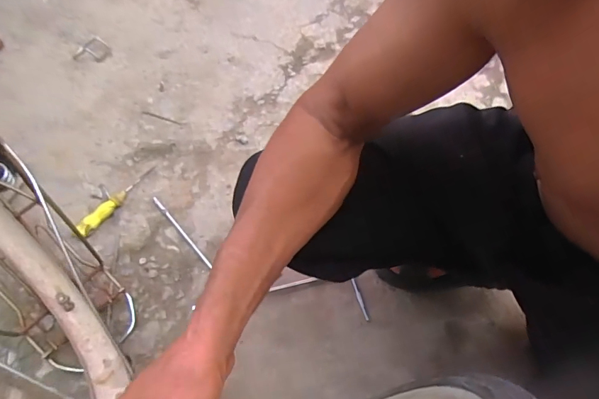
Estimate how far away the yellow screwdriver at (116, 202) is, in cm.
81.7
